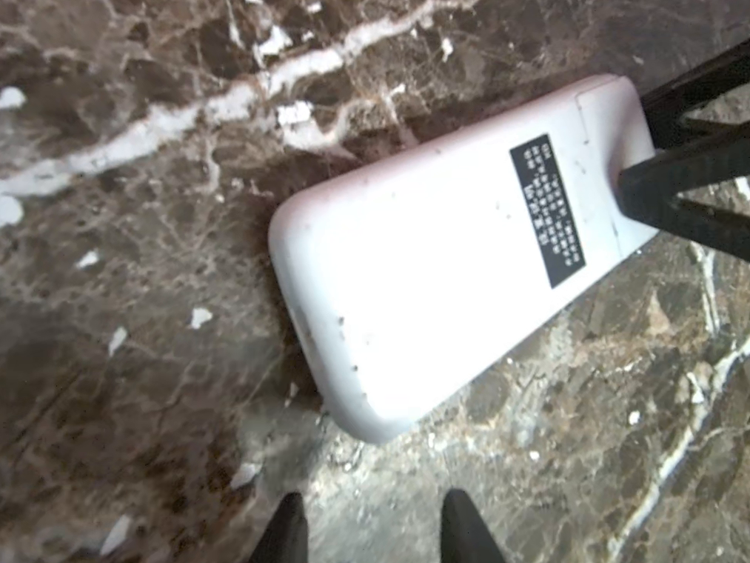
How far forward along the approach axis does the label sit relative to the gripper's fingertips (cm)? 6.3
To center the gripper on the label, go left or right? right
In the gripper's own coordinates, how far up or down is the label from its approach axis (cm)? up 3.5
